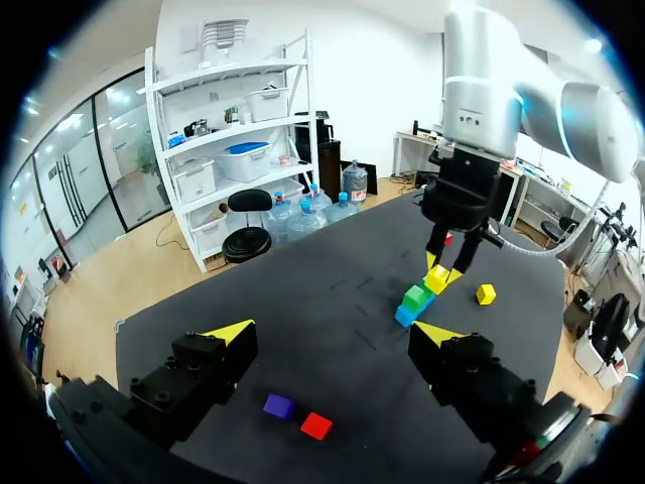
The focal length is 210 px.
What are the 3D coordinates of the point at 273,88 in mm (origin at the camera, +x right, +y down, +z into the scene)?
(-392, -1061, 1093)

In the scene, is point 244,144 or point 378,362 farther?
point 244,144

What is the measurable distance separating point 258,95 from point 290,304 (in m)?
1.354

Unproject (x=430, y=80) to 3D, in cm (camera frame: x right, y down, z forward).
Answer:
(143.3, -241.4, 211.8)

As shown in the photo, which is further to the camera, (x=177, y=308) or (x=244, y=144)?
(x=244, y=144)

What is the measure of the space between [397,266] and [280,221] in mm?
1069

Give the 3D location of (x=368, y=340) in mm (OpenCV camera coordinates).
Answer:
(59, 154, 321)

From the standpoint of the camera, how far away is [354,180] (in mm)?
2051

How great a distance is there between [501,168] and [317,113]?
1.970m

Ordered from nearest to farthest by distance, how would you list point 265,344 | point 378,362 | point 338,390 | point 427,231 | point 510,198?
point 338,390, point 378,362, point 265,344, point 427,231, point 510,198

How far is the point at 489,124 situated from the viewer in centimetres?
13.8

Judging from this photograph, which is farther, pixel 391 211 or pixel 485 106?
pixel 391 211

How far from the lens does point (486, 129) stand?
143 millimetres

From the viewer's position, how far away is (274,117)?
1247mm

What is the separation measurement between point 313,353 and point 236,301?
190mm

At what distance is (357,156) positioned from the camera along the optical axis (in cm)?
237.2

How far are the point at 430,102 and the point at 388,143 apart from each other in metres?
1.075

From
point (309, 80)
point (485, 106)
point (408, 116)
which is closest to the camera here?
point (485, 106)

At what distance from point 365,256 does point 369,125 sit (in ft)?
7.480

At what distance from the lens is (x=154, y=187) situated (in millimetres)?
2276

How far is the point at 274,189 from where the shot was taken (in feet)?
5.729

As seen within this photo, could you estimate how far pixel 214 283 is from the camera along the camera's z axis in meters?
0.419

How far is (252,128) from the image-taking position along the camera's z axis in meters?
1.196
